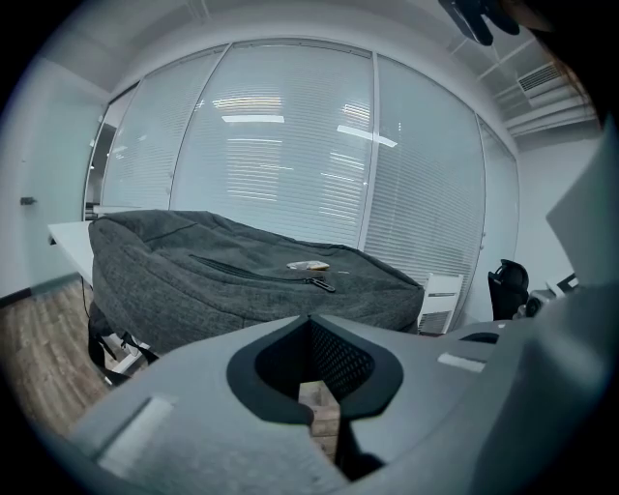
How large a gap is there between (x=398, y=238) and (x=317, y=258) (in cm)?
65.5

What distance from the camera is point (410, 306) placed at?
14.6cm

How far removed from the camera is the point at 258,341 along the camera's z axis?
0.065m

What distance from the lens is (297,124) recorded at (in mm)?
641

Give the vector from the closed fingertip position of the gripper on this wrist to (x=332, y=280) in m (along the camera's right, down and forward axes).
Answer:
(0.021, -0.006, 0.077)

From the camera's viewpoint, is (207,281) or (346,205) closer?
(207,281)

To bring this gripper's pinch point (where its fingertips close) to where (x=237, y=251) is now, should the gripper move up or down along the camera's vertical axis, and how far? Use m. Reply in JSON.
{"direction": "up", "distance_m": 0.043}

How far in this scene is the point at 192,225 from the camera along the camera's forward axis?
7.53 inches

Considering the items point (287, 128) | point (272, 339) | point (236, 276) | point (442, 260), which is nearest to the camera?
point (272, 339)

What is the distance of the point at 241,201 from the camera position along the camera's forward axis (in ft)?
2.251

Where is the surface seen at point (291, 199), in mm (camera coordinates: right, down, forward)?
(-90, -223, 699)

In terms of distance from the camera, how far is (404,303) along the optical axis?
147 mm

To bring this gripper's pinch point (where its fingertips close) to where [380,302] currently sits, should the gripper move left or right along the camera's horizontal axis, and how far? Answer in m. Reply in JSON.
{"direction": "right", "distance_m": 0.071}

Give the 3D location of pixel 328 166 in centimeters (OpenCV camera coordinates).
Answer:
(9.4, -39.6, 68.4)

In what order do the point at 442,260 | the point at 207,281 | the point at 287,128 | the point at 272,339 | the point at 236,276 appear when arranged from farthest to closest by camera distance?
the point at 442,260 → the point at 287,128 → the point at 236,276 → the point at 207,281 → the point at 272,339

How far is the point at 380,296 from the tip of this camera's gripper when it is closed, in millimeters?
88

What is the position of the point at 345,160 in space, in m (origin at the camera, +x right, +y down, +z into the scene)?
(0.186, -0.435, 0.683)

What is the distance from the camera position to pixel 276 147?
0.655 m

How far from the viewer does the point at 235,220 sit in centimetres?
69.8

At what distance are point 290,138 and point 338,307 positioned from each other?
80.9cm

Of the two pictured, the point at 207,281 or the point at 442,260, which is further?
the point at 442,260

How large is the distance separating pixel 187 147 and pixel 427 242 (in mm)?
1579

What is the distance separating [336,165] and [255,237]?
0.585m

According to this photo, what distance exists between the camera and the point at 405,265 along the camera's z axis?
78.1 cm

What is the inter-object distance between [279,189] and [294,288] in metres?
0.639

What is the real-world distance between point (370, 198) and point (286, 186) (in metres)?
0.431

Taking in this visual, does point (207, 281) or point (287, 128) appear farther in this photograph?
point (287, 128)
